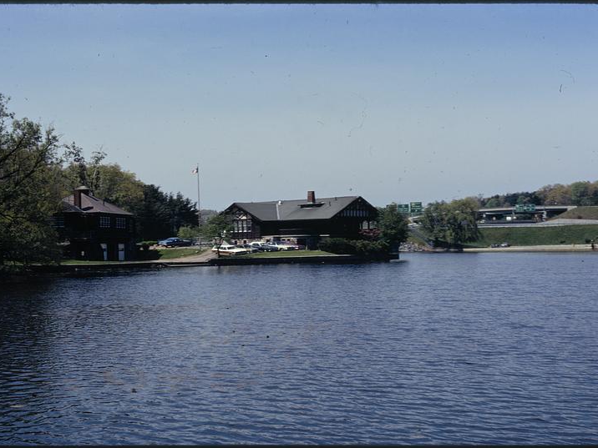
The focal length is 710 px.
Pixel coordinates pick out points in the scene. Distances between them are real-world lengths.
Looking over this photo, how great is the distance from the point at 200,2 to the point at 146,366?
75.1 feet

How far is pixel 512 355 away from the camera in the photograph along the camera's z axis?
31269 mm

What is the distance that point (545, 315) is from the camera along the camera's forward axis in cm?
4654

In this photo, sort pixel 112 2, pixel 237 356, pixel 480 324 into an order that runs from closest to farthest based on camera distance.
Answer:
pixel 112 2
pixel 237 356
pixel 480 324

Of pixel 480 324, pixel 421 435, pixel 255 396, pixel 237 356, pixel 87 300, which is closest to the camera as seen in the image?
pixel 421 435

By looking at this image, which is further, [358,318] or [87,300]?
[87,300]

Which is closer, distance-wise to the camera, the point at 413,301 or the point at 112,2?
the point at 112,2

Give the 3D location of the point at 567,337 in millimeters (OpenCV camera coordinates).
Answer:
(13892, 5879, 36916)

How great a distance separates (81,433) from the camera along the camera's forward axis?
19.9m

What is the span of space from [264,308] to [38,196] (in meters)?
23.4

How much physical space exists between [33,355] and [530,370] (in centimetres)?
2090

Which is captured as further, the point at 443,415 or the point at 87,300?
the point at 87,300

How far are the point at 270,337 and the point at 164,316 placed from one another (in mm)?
11944

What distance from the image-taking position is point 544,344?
34.4m

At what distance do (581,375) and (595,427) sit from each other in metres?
6.87

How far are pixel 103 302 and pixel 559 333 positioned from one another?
33.4m

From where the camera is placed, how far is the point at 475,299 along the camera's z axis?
57.9 m

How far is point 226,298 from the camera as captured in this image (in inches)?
2329

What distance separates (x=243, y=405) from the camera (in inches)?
883

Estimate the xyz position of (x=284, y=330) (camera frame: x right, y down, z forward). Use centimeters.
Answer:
(-82, 597, 3962)

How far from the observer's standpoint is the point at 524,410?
864 inches

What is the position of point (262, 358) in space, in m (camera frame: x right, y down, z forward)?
(-1.57, 5.80, 30.62)

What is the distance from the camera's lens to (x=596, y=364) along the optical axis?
29.4m
